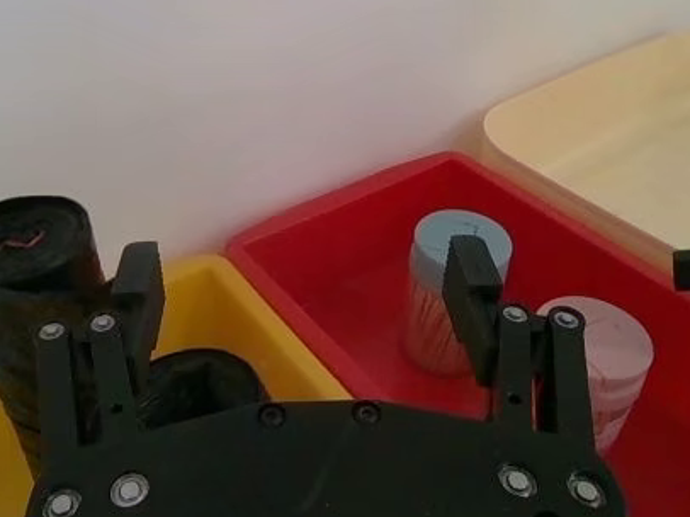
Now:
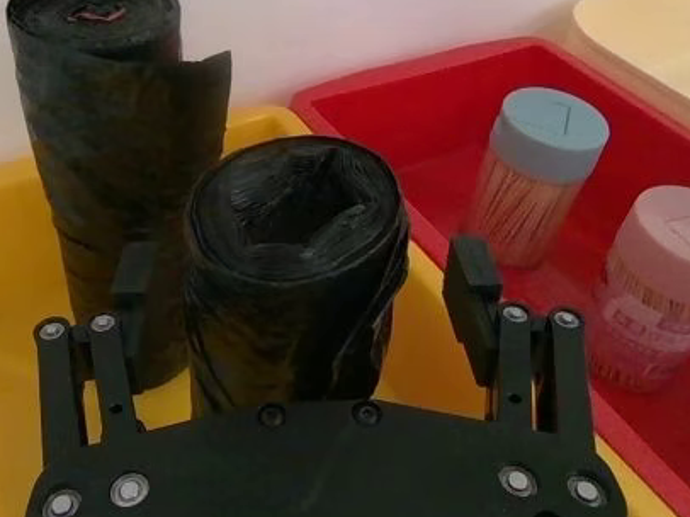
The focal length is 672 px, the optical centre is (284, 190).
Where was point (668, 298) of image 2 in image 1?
hidden
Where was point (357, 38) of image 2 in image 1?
[283, 180]
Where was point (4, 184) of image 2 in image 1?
out of view
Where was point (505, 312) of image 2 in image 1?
on the gripper
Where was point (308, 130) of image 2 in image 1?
[242, 277]
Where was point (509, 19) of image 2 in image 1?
[425, 137]
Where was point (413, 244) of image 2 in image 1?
[336, 382]
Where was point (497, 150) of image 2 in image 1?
[416, 275]
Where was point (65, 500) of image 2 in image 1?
on the gripper
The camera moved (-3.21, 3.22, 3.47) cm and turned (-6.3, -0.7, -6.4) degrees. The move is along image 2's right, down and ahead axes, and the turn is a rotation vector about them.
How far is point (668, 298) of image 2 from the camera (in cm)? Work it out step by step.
Same point in image 1: hidden, so can't triangulate
Depth ≈ 26.4 cm
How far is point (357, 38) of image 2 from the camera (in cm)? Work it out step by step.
Same point in image 1: (283, 180)
Lens distortion: small
Corrected for the turn = (283, 180) rotated by (6.3, 0.7, 6.4) degrees = (297, 106)
Shift in y = 106 − 38 = 68 px
Pixels from centre = 106 − 190 = -84 px
Depth = (focal length × move down − pixels from centre × move ahead) ÷ shift = (672 × 3.22 − (-84) × 3.47) ÷ 68 = (2163.84 − (-291.48)) ÷ 68 = 2455.32 ÷ 68 = 36.1 cm
